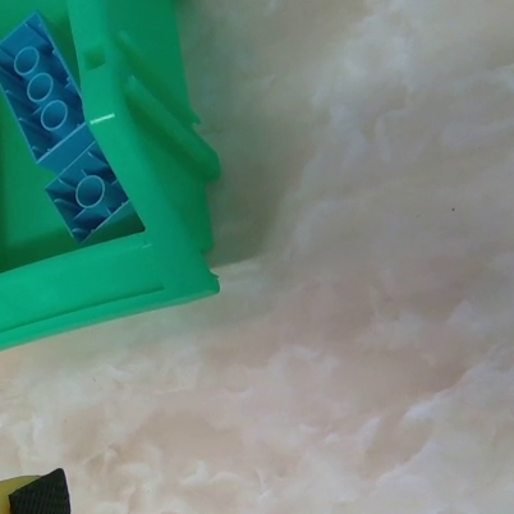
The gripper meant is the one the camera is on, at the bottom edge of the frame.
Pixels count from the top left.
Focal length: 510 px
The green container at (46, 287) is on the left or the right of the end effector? left
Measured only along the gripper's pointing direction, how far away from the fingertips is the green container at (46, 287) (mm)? approximately 92 mm
